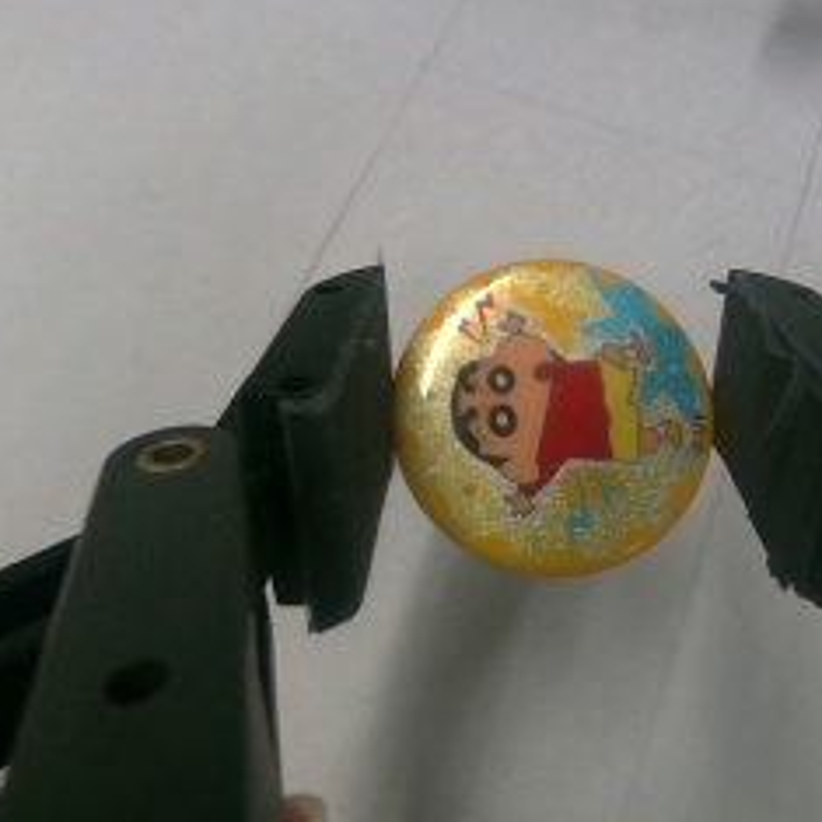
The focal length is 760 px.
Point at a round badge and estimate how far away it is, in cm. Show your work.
Location: (550, 386)
Endpoints: (554, 260), (554, 575)
Size in pixels = 575 − 260 = 315 px
Physical size ≈ 3.9 cm
Depth = focal length × physical size / size in pixels = 760 × 3.9 / 315 = 9.4 cm
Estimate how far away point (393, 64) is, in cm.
17.8
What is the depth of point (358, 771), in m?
0.124
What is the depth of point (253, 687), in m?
0.051
